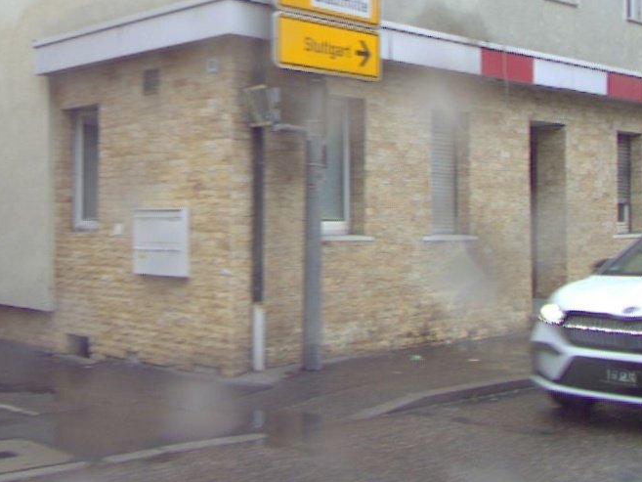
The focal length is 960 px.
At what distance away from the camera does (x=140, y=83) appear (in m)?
10.3

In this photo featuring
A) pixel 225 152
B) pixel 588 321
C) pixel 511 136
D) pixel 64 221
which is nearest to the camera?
pixel 588 321

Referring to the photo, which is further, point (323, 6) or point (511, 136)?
point (511, 136)

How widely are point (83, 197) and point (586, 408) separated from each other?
6.14 meters

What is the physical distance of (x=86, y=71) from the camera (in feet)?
35.8

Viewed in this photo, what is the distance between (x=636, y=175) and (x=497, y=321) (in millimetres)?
4383

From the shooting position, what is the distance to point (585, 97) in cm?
1507

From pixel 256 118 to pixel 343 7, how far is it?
4.46 ft

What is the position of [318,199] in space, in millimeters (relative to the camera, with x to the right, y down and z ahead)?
(-55, -388, 9707)

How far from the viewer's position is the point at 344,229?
35.6 feet

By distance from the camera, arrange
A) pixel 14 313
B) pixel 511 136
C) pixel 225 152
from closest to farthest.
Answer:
pixel 225 152
pixel 14 313
pixel 511 136

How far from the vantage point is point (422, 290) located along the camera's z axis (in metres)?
12.1

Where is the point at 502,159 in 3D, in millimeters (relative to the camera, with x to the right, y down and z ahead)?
(2277, -1029, 13430)

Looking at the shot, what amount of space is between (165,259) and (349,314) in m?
2.23

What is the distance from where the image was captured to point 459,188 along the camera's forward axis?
12733mm

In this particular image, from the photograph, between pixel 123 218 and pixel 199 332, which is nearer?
pixel 199 332

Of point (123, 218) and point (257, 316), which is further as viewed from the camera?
point (123, 218)

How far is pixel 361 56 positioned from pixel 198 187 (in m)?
2.08

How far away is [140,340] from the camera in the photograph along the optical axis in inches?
405

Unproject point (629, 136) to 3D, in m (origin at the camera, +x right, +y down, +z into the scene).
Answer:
(4.60, -1.57, 16.32)

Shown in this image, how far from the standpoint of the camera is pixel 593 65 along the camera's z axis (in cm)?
1451

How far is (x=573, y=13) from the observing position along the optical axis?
14447 millimetres

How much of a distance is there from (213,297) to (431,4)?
459cm
